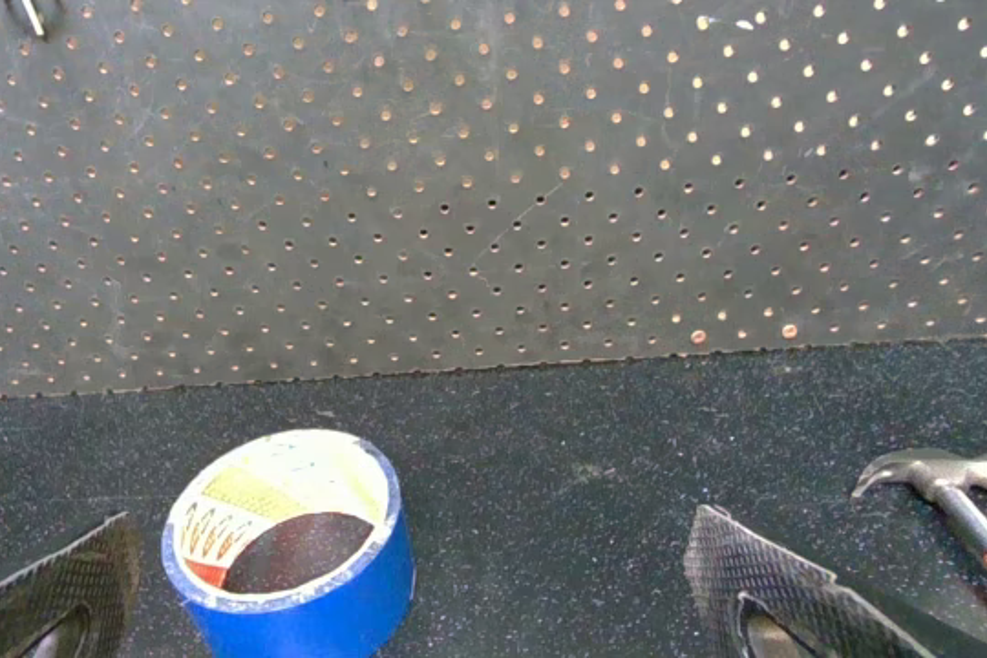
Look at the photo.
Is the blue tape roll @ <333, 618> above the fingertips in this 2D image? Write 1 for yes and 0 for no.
0.
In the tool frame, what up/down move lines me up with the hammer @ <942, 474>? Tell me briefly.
The gripper should go 0.097 m down.
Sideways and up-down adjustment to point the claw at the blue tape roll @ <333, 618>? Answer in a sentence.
Move the gripper 0.029 m to the left and 0.111 m down.
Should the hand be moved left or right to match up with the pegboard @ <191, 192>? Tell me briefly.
Left, as far as I can tell.
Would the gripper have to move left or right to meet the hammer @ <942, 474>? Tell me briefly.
For the hammer @ <942, 474>, it's right.
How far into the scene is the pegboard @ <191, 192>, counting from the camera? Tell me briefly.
It's about 0.330 m away.
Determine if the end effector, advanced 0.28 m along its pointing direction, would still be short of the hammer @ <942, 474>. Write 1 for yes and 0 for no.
0
